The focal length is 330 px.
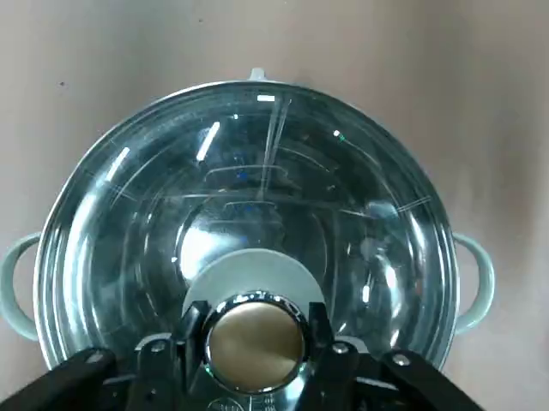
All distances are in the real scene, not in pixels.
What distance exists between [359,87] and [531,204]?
211 millimetres

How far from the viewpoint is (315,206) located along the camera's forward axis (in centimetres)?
24.6

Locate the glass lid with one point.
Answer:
(257, 171)

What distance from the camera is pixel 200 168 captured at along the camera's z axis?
0.230 metres

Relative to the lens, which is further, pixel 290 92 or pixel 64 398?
pixel 290 92

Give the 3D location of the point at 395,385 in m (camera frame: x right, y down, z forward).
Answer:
(0.034, 0.050, 0.095)

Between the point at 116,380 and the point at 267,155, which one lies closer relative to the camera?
the point at 116,380

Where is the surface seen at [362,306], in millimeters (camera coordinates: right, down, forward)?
(62, 69, 240)

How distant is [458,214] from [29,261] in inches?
16.35

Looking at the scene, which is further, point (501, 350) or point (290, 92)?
point (501, 350)

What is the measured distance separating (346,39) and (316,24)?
3.1 cm

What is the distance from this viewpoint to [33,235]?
195 millimetres

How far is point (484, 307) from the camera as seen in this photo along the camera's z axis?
209 millimetres

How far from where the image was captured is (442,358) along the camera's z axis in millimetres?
205

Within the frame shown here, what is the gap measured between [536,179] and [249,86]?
1.023 ft

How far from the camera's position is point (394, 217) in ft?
0.735

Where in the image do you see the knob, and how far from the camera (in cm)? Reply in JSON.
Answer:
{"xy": [256, 338], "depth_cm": 13.5}

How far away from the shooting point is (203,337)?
132 mm

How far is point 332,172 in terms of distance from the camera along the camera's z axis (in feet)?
0.773
